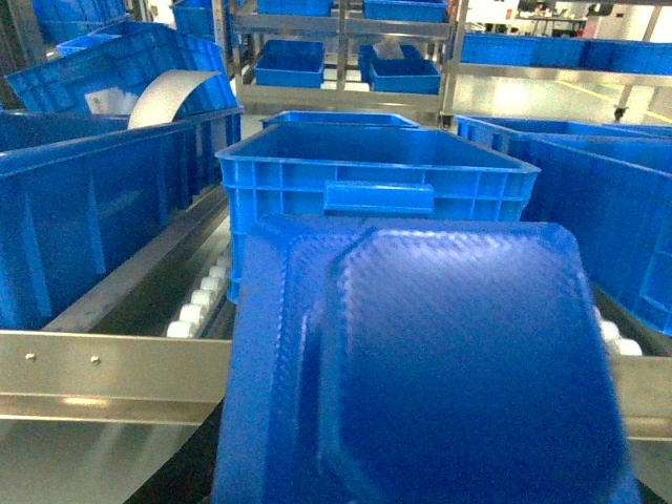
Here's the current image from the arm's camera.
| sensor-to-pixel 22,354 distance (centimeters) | 37.1 |
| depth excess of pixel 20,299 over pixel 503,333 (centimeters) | 30.7 |
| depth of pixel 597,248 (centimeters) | 54.9 |
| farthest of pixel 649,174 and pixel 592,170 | pixel 592,170 |
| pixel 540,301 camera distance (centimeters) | 7.0 |
